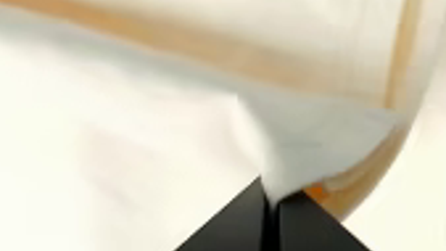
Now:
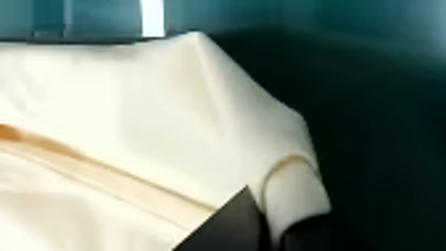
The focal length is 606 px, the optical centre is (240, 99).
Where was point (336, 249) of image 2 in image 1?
on the gripper
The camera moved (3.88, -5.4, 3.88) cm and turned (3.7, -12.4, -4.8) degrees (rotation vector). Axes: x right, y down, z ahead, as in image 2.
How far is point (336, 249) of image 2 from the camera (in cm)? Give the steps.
Match in image 1: it moves with the camera, so can't triangulate
Depth by eye ~ 11.8 cm
